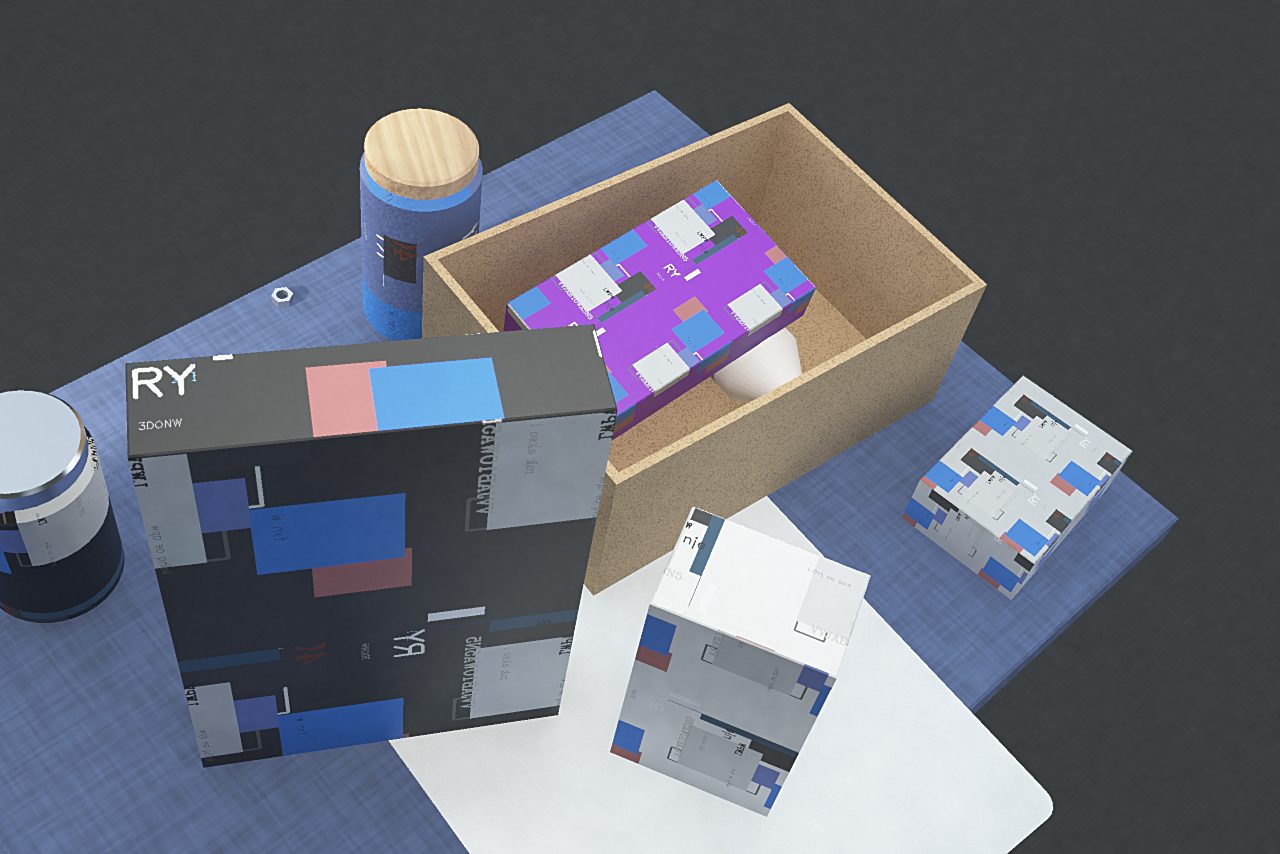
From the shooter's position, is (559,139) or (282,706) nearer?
(282,706)

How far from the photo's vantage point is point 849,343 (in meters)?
1.06

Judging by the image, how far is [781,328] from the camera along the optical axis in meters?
0.97

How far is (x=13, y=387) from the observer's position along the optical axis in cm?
170.5

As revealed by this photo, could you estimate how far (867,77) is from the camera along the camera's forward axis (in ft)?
7.44

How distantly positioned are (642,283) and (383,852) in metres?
0.38

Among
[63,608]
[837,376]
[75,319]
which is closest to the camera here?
[63,608]

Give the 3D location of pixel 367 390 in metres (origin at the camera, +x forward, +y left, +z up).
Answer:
(0.611, 0.114, 0.015)

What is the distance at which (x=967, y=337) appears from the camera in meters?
1.96

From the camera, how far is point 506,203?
1102mm

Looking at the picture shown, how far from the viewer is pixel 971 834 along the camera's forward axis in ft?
2.76

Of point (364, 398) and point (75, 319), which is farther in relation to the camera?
point (75, 319)

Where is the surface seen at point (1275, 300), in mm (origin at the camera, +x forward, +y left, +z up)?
(2082, -905, 180)

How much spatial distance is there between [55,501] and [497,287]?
31.4cm

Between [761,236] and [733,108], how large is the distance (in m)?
1.27

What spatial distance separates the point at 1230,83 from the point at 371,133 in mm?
1899

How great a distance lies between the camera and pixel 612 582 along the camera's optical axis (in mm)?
908

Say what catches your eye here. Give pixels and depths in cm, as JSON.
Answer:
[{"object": "jar", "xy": [413, 209], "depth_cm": 89.8}]
